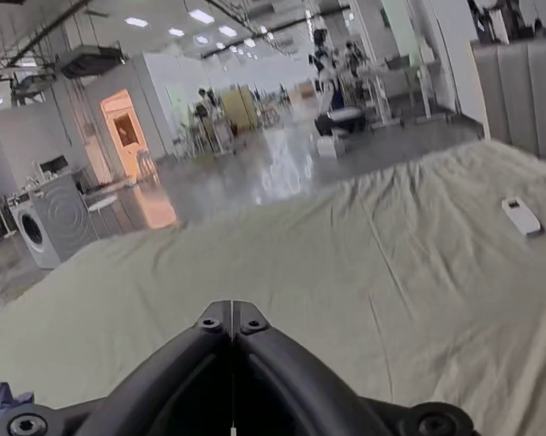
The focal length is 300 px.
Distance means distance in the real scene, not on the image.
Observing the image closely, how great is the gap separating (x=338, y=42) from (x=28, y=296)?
7386 millimetres

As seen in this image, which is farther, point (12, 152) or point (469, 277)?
point (12, 152)

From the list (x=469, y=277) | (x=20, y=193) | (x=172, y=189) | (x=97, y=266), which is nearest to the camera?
(x=469, y=277)

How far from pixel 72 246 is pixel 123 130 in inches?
225.98

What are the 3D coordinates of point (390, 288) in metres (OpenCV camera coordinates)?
(0.225, 0.138, 0.542)

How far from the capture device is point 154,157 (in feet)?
23.070

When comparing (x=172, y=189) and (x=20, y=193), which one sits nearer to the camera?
(x=20, y=193)

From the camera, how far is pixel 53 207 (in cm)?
230.4

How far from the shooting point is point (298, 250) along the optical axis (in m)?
0.769

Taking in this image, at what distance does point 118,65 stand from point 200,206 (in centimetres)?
581.3

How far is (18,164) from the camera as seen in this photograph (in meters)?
5.288

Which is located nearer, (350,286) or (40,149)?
(350,286)

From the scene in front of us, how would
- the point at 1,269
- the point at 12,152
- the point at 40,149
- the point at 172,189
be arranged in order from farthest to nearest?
the point at 40,149
the point at 12,152
the point at 172,189
the point at 1,269

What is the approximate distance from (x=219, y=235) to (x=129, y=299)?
0.378m

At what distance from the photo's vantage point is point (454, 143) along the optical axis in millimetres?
2409

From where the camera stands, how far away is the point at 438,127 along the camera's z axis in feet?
9.900

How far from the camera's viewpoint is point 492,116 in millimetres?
895

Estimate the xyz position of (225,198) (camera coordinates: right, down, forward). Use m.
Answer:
(-0.530, -0.212, 3.265)

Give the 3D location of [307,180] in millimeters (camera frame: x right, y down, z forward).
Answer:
(340, -364, 2893)

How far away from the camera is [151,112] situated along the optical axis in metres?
6.640

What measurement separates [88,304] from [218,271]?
1.414 feet

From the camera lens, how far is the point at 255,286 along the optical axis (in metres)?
0.684

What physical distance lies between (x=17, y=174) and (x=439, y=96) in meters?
8.634
